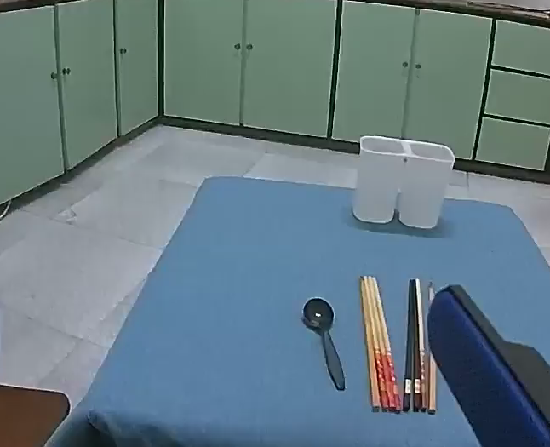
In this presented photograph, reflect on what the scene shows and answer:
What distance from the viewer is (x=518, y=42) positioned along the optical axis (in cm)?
213.4

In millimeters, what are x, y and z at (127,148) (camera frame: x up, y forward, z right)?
(362, 2481, -724)

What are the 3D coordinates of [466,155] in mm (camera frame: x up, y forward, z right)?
(310, 2452, 953)

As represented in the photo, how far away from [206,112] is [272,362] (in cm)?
234.7

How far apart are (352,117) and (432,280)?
192.8 cm

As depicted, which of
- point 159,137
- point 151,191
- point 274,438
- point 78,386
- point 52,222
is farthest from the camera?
point 159,137

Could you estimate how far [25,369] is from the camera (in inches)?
44.76

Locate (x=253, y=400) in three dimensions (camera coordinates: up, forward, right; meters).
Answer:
(-0.177, 0.502, -0.018)

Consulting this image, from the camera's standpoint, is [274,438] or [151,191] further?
[151,191]

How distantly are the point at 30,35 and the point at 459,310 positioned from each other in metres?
1.94

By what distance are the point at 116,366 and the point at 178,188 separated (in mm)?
1641

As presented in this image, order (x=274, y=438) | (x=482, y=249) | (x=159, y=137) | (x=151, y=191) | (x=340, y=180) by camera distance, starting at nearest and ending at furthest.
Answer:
(x=274, y=438) → (x=482, y=249) → (x=151, y=191) → (x=340, y=180) → (x=159, y=137)

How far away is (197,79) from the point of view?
2674mm

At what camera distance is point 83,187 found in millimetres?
2052

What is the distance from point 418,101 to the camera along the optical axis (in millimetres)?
2403

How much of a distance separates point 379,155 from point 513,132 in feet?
6.11

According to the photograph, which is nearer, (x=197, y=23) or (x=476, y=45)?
(x=476, y=45)

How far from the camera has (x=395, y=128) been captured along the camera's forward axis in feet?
8.18

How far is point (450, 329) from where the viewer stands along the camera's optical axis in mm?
105

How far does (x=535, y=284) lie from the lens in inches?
27.72

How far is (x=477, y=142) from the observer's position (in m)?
2.41

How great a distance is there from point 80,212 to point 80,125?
18.08 inches

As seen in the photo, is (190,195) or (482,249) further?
(190,195)
